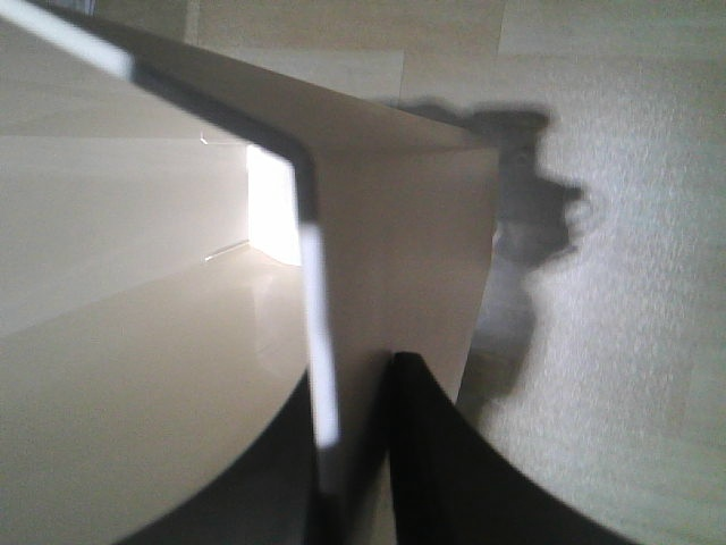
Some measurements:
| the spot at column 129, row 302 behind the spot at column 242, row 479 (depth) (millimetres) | 412 |
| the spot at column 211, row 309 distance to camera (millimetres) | 447 |
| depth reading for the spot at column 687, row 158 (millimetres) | 648 |
